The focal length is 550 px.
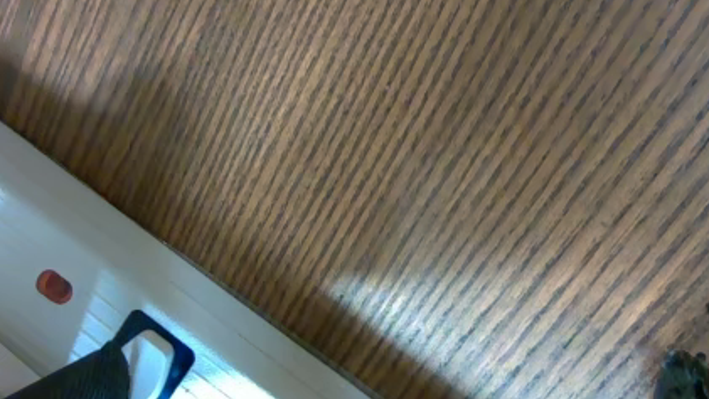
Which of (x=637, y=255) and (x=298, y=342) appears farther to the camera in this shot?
(x=298, y=342)

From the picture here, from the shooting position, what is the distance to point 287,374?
4.24 inches

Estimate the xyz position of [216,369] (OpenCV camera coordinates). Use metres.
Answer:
(-0.025, 0.031, 0.104)

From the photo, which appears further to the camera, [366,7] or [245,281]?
[245,281]

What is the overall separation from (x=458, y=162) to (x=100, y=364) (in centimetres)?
6.9

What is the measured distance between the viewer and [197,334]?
4.15 inches

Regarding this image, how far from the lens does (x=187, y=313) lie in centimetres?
10.8

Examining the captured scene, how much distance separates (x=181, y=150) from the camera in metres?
0.118

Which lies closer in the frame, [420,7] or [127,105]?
[420,7]

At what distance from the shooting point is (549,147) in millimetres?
93

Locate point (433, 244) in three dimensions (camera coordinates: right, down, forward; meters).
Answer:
(0.015, 0.009, 0.104)

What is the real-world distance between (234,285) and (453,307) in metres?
0.047

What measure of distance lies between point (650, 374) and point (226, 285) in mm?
86

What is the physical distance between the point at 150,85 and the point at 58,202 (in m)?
0.031

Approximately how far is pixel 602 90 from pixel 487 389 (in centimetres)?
6.1

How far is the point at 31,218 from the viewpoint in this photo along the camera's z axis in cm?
11.1

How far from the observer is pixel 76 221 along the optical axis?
11.4 cm

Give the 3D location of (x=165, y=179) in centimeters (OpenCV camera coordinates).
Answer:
(-4.0, -0.4, 12.0)

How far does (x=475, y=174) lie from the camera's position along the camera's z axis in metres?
0.098

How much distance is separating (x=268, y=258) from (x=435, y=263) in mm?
36

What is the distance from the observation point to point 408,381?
0.369ft
